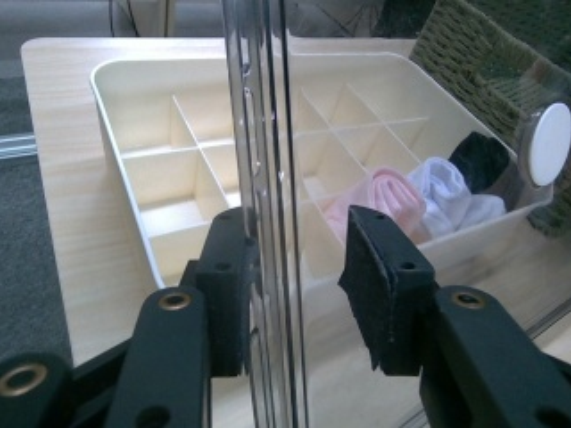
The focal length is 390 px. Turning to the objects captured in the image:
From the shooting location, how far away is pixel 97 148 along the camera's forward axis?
30.3 centimetres

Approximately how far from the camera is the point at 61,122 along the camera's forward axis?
1.019 feet

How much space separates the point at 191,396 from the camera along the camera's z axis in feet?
0.16

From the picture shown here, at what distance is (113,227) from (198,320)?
223mm

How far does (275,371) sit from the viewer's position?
9.2 cm

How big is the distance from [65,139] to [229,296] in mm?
291

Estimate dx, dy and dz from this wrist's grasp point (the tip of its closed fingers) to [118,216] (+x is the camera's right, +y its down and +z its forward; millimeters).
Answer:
(-121, -6, 154)

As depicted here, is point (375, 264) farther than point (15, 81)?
No

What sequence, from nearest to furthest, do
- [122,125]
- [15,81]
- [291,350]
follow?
[291,350], [122,125], [15,81]

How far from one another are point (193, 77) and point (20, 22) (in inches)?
63.35

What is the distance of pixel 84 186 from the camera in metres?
0.28

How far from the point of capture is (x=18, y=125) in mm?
1120

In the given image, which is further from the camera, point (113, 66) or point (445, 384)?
point (113, 66)

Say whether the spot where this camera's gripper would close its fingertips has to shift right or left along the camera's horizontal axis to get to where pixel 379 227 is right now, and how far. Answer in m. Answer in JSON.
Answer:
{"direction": "right", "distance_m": 0.019}

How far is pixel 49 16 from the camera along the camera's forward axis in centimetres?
145.9

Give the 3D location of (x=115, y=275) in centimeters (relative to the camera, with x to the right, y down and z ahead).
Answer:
(-10.8, 3.9, 23.9)

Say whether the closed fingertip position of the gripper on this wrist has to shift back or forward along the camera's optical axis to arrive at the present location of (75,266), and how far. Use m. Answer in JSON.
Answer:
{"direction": "forward", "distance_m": 0.122}

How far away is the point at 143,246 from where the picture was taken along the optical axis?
174 mm

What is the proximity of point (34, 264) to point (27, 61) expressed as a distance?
0.68 m

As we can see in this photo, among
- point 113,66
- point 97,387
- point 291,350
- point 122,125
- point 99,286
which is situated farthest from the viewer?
point 122,125

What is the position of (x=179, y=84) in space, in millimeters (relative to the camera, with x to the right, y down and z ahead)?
(-81, -98, 289)

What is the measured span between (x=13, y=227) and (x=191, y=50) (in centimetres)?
77.8

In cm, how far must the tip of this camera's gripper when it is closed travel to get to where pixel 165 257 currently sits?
13.2

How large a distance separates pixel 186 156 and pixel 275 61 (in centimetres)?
20.1

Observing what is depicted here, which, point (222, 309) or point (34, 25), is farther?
point (34, 25)

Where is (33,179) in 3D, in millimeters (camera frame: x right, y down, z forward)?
(-693, -95, 1018)

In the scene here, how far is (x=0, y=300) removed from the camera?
804mm
